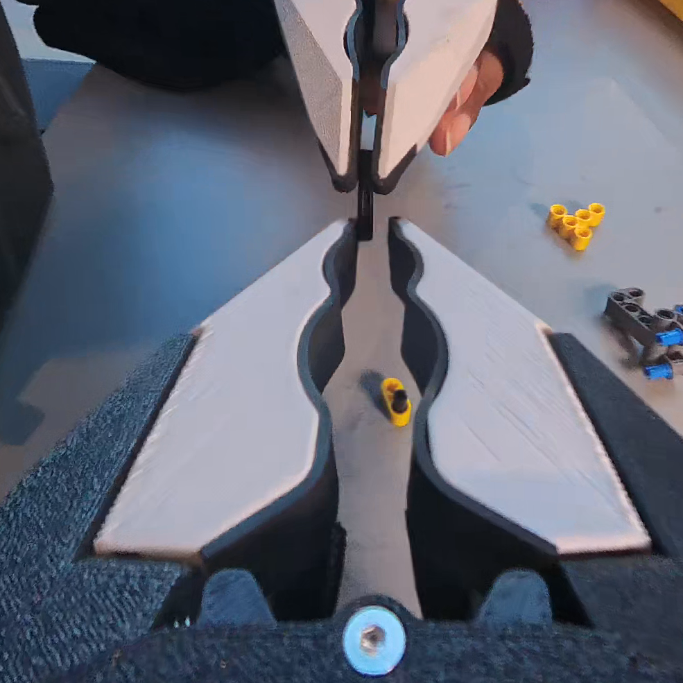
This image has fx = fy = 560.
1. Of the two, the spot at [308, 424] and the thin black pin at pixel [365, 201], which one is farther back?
the thin black pin at pixel [365, 201]
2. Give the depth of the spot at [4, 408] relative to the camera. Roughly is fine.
about 21 centimetres
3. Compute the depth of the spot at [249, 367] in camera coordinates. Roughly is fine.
about 9 centimetres
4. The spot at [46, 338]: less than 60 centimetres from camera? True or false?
true
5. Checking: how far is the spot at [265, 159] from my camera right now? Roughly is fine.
about 28 centimetres
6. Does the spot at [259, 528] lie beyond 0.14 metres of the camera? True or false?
false
